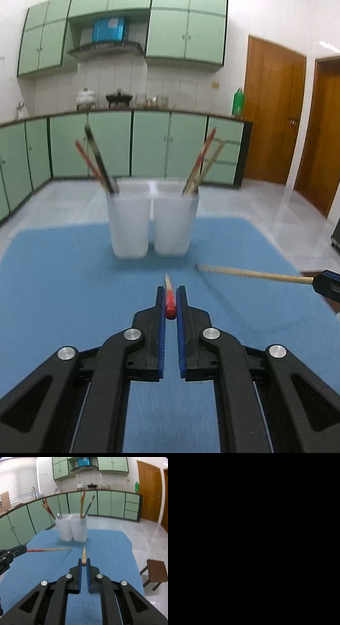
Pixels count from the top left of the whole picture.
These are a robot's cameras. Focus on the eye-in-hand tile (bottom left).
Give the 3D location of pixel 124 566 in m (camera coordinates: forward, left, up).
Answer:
(0.248, -0.147, -0.090)

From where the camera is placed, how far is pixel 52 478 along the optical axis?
188.4 centimetres

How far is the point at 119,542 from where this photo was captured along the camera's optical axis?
0.355 meters

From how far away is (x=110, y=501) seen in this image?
5.820 feet

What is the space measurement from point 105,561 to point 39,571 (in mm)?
254

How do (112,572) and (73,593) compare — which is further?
(112,572)

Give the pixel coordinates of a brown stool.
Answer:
(156, 572)

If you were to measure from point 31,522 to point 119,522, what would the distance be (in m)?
1.986

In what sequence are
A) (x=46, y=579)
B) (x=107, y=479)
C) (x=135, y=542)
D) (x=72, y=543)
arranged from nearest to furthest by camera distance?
(x=46, y=579) < (x=72, y=543) < (x=135, y=542) < (x=107, y=479)

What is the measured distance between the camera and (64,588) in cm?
6.0

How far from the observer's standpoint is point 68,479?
7.239ft

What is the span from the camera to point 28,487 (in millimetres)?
1323

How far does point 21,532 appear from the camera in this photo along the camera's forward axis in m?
1.114

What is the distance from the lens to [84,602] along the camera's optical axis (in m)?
0.166

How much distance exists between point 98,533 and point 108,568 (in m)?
0.225

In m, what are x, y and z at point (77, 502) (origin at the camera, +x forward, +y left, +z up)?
(2.134, 0.203, 1.138)

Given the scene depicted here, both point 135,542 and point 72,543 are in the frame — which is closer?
point 72,543

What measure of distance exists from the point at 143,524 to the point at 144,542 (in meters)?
0.927

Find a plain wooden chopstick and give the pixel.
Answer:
[84, 556]
